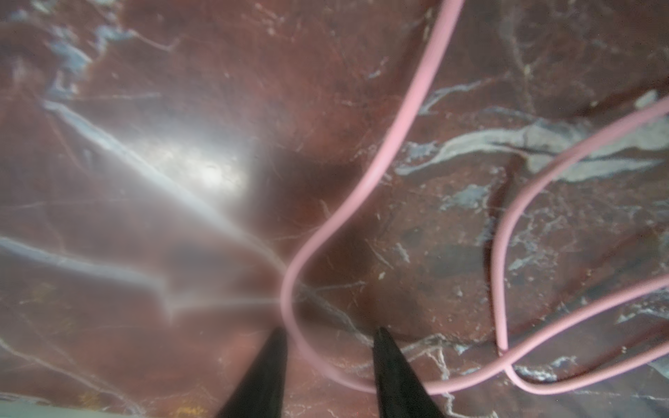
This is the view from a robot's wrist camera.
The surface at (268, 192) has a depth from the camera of 75 mm.
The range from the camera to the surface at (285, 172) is 73 mm.
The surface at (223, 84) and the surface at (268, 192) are 30 mm apart.
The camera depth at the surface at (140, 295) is 89 mm.
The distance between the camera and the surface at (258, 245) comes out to 83 mm.
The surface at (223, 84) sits 63 mm from the camera.
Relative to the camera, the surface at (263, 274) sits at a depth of 88 mm.
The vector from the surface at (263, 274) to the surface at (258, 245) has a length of 12 mm.
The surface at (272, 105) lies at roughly 65 mm from the camera.
